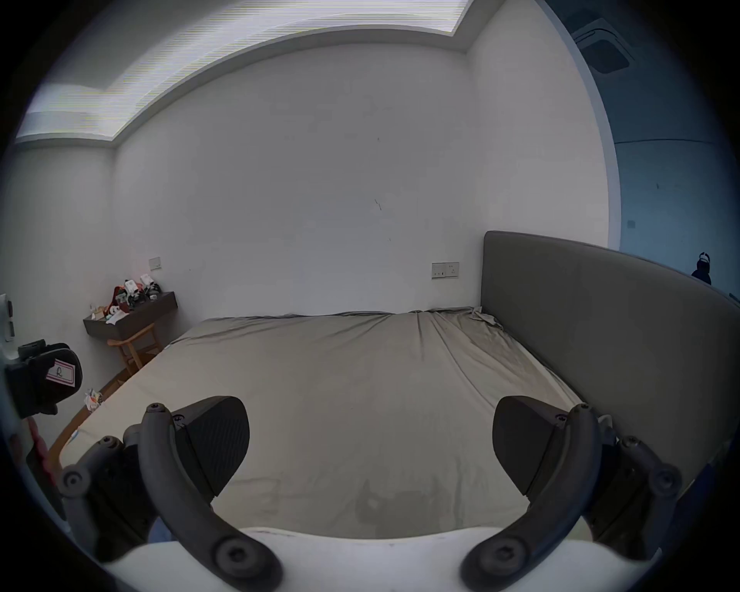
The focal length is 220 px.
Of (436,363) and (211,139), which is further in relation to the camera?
(211,139)

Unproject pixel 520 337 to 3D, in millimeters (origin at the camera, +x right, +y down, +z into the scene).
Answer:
(716, 191, 869)

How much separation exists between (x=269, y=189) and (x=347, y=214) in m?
0.498

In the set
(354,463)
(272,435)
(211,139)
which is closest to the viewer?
(354,463)

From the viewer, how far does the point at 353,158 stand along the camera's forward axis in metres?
1.064

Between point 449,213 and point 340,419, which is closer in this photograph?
point 340,419

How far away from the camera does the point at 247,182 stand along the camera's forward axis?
1076 millimetres

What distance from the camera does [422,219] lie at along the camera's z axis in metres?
1.182

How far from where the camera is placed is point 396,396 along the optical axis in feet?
2.209

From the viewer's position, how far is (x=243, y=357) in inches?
35.35

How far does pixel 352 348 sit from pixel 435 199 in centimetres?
93.1

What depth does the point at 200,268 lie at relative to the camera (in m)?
1.235

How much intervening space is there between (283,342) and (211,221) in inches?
37.30

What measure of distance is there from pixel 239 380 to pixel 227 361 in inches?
7.23

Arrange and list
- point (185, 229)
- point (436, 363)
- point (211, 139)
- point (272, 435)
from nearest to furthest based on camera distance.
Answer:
point (272, 435)
point (436, 363)
point (211, 139)
point (185, 229)

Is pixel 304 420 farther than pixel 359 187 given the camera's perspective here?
No

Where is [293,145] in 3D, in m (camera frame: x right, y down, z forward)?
(-0.443, -0.876, 1.021)

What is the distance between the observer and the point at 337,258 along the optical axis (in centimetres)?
125.0

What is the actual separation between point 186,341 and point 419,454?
137.3 centimetres

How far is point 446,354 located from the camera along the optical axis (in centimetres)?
87.7

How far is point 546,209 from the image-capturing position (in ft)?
2.356

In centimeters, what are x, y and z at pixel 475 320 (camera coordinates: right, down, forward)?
(60.6, 13.7, 115.9)

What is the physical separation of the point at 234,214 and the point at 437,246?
4.142ft
